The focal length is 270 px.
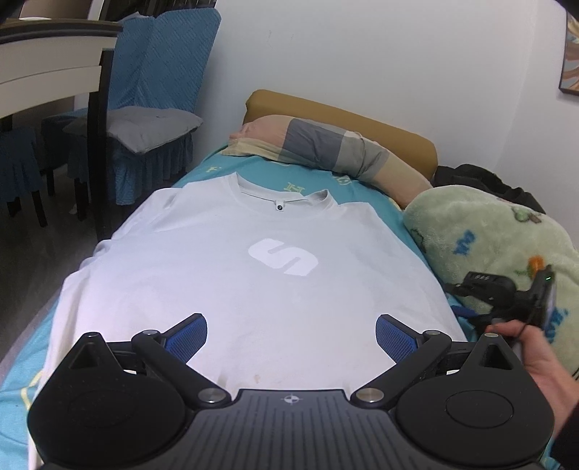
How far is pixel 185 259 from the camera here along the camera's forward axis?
12.54 inches

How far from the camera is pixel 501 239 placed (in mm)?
374

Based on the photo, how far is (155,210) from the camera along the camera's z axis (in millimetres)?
375

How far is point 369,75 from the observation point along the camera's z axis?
94.0 cm

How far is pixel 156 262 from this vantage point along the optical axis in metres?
0.301

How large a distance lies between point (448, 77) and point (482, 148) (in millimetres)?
386

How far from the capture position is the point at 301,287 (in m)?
0.330

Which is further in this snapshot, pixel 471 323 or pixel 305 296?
pixel 471 323

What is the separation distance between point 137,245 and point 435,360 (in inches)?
13.83

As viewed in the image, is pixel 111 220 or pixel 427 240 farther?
pixel 111 220

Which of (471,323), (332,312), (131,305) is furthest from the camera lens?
(471,323)

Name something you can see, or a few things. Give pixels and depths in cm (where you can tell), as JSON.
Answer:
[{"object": "bulky pale green fleece blanket", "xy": [489, 234], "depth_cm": 39.3}, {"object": "table", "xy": [47, 65]}, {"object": "turquoise bed sheet", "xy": [311, 184], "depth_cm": 64.3}, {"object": "patchwork pillow", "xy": [325, 144], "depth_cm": 73.3}, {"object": "white T-shirt", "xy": [218, 253], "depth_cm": 34.1}, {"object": "blue-covered chair", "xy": [172, 60], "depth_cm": 81.7}]

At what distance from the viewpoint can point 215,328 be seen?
0.252 metres

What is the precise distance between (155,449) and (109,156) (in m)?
0.875

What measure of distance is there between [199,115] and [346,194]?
897 millimetres

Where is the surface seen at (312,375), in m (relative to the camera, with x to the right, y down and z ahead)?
(0.019, 0.117, 0.238)

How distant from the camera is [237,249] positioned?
0.359m

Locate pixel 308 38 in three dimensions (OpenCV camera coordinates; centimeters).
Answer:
(7.0, -91.7, 88.3)
